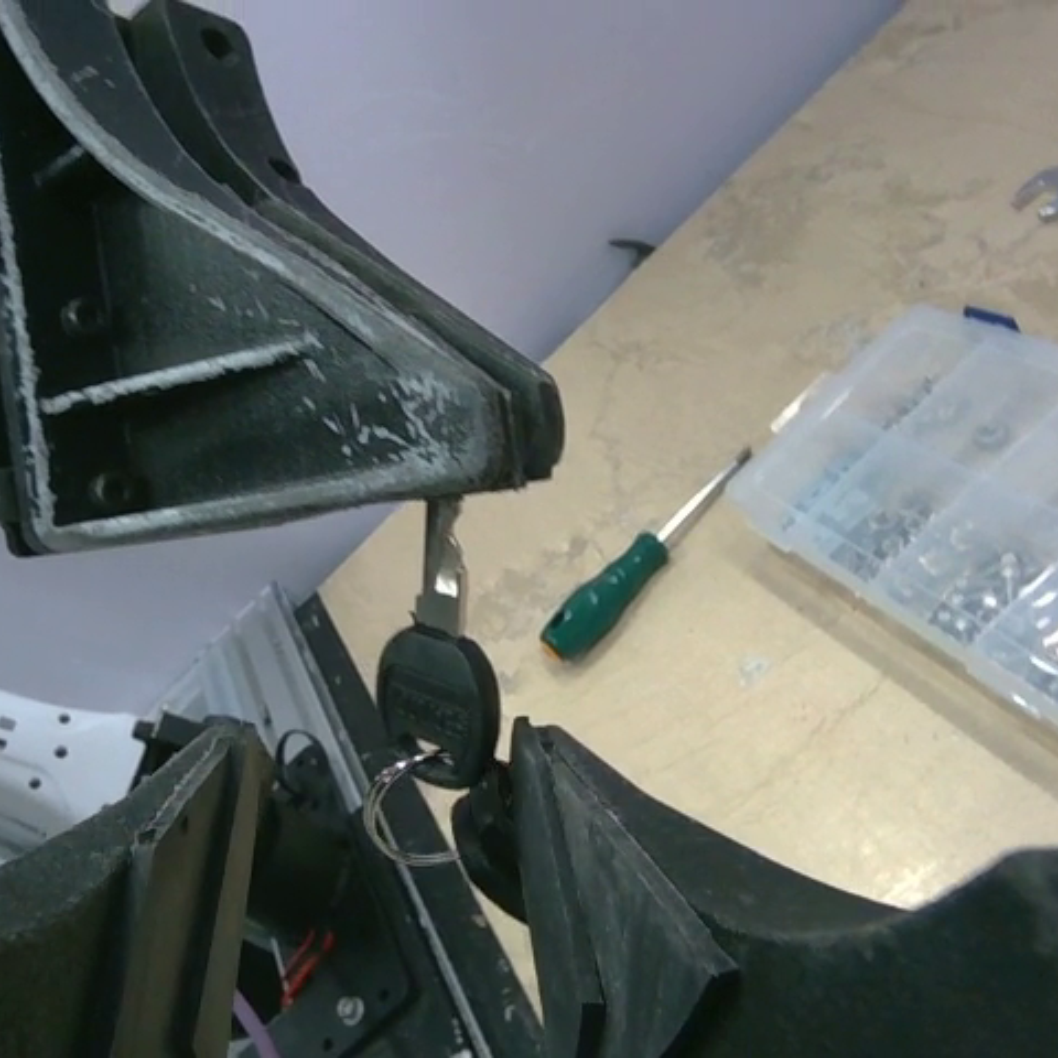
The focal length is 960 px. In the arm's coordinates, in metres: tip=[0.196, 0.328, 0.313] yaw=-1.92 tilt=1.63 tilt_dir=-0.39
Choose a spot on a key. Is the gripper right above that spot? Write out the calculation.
Key: pixel (437, 682)
Spot straight below the gripper: (386, 711)
Error right in the picture ≈ 0.012 m
Error up in the picture ≈ -0.003 m
Picture right, in the arm's axes = (cos(yaw), sin(yaw)) = (cos(-1.92), sin(-1.92)) = (-0.342, -0.940)
Picture up, in the arm's axes = (-sin(yaw), cos(yaw)) = (0.940, -0.342)
Move = error right * picture right + error up * picture up = 0.012 * (-0.342, -0.940) + (-0.003) * (0.940, -0.342) = (-0.007, -0.010) m
New position = tip + move = (0.196, 0.328) + (-0.007, -0.010) = (0.189, 0.318) m
Length of the move = sqrt((-0.007)^2 + (-0.010)^2) = 0.012 m
Lined up (within 0.02 m)? 0.012 < 0.02, so yes
